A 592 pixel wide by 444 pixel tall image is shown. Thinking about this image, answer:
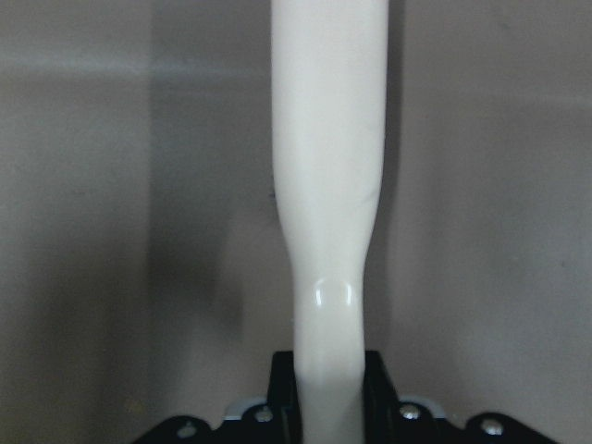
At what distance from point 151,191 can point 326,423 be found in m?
0.122

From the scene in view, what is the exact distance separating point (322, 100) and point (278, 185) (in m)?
0.032

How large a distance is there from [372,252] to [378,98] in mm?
80

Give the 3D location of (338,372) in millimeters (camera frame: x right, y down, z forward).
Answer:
(13, 47, 136)

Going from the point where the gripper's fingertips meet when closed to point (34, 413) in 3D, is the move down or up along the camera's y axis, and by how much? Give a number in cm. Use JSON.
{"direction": "down", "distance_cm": 3.0}

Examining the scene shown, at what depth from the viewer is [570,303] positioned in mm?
208

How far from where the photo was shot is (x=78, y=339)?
19.5 cm

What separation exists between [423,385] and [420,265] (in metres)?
0.058

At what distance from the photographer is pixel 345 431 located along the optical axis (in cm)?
13.6

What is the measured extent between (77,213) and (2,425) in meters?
0.105

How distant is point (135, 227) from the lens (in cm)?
19.3

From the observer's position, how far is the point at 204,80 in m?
0.191

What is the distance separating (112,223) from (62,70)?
7.0 cm

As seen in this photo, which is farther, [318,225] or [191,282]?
[191,282]

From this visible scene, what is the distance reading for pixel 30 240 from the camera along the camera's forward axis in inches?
7.52

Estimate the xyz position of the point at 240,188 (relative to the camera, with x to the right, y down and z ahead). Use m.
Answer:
(-0.026, -0.016, 0.195)

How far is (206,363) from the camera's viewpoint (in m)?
0.199

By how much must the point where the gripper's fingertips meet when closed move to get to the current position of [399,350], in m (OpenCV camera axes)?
(0.035, 0.003, 0.044)

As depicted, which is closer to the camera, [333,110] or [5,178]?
[333,110]

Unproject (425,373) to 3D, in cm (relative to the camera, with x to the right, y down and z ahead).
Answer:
(6.1, 7.2, 20.6)

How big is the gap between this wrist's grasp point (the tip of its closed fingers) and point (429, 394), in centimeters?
7.3

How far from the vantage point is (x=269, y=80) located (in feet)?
0.632

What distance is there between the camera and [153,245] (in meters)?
0.194

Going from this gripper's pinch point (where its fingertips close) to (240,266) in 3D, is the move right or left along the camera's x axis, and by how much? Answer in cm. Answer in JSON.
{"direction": "left", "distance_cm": 3.9}

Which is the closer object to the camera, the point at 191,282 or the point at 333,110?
the point at 333,110
